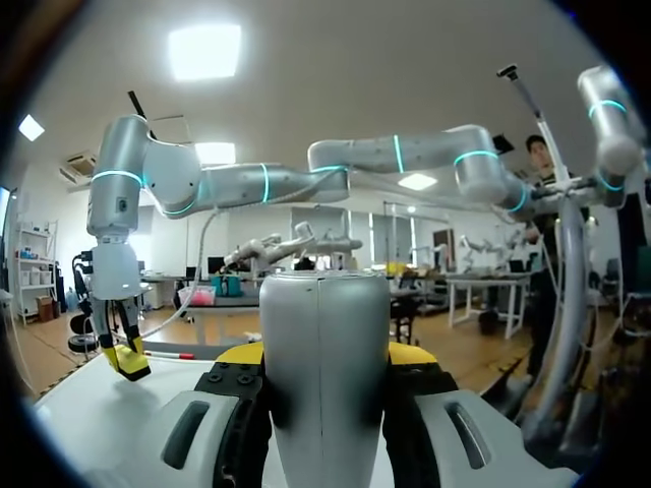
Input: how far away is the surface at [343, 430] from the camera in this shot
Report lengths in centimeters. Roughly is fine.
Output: Looks like 6 centimeters.
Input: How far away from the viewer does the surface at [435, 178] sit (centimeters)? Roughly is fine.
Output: I'd estimate 361 centimeters.
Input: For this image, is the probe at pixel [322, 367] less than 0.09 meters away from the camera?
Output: Yes.
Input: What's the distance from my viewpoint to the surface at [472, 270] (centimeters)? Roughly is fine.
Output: It's roughly 290 centimeters from the lens.
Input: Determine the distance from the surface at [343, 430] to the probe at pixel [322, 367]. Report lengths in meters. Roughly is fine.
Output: The distance is about 0.03 meters.
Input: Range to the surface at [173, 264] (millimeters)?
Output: About 3632 millimeters.
